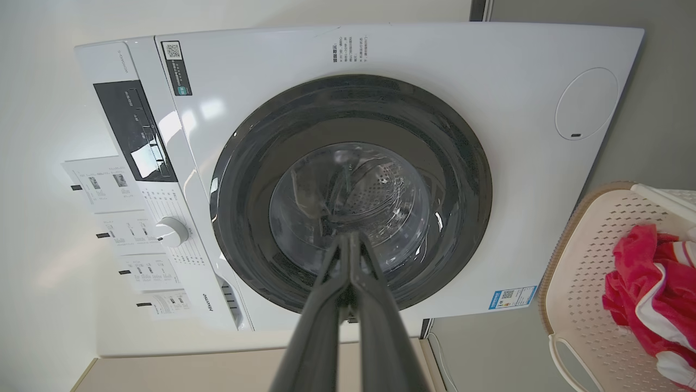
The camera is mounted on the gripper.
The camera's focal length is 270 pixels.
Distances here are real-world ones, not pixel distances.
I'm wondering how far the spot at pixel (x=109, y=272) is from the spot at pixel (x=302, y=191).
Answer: Approx. 90.8 centimeters.
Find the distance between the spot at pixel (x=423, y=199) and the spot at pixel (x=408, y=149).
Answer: Approx. 11.2 centimeters.
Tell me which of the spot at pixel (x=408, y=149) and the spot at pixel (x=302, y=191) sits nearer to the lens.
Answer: The spot at pixel (x=408, y=149).
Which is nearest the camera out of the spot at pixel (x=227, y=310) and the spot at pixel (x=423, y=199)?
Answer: The spot at pixel (x=423, y=199).
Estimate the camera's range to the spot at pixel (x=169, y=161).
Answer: Approx. 43.2 centimeters.
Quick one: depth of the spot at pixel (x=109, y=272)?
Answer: Approx. 91.2 centimeters.
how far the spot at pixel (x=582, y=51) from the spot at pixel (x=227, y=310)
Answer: Approx. 80.8 centimeters.
